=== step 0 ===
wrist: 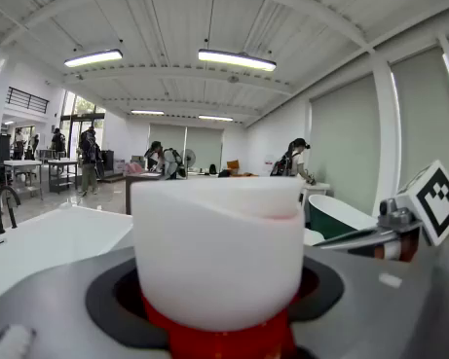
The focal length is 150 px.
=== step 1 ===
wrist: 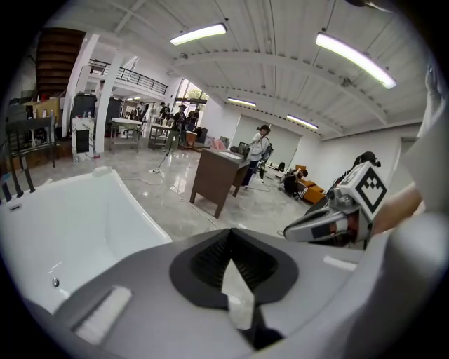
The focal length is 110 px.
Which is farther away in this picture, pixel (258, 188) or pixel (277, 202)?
pixel (258, 188)
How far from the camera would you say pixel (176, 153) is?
about 3.18 m
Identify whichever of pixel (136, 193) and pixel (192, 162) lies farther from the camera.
pixel (192, 162)
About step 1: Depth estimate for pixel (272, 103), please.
about 3.02 m
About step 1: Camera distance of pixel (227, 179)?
about 1.10 m
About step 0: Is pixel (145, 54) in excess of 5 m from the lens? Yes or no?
no
